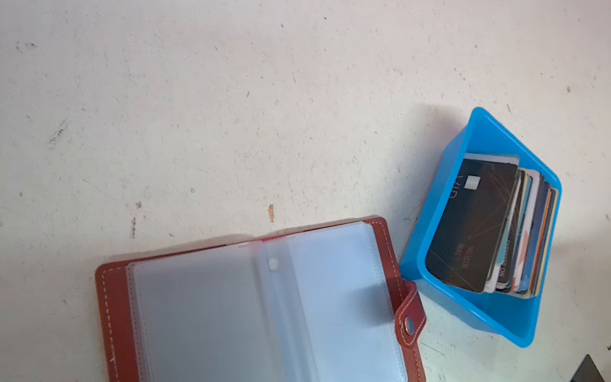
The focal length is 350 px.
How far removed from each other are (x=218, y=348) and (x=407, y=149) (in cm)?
17.7

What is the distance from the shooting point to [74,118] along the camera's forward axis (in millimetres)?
200

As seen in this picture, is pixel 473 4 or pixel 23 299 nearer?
pixel 23 299

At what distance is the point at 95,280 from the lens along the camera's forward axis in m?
0.179

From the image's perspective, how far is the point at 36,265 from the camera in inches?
6.89

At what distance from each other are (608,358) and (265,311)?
30.1 centimetres

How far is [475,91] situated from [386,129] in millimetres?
111

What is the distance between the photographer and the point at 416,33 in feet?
0.984

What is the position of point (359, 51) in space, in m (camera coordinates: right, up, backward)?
(0.043, 0.097, -0.273)

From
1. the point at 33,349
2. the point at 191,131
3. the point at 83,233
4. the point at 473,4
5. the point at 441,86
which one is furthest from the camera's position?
the point at 473,4

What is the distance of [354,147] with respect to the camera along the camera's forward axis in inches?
9.64

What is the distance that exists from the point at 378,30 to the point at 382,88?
5.0cm

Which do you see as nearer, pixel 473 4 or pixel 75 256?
pixel 75 256

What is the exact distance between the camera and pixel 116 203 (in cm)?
19.2

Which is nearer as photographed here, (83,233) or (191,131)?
(83,233)

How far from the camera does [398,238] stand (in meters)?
0.232

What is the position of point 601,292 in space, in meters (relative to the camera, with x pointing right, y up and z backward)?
(0.273, -0.086, -0.277)

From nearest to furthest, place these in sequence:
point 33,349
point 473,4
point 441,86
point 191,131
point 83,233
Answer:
1. point 33,349
2. point 83,233
3. point 191,131
4. point 441,86
5. point 473,4

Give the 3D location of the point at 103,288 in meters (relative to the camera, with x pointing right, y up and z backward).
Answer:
(-0.090, -0.043, -0.174)

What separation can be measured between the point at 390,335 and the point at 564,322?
0.565 feet

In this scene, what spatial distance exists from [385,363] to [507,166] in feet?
0.490

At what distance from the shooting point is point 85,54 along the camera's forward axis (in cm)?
21.2

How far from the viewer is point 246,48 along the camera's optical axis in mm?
244
